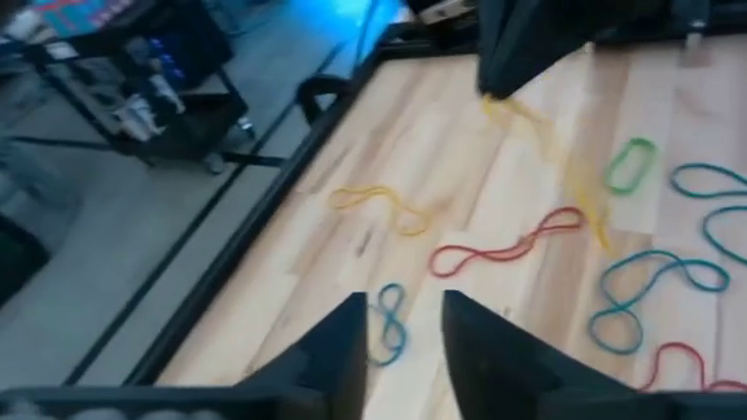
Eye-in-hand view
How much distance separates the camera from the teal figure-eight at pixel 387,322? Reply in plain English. 0.38 meters or so.
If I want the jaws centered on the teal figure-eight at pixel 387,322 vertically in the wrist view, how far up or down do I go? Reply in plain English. Nudge it 0.15 meters down.
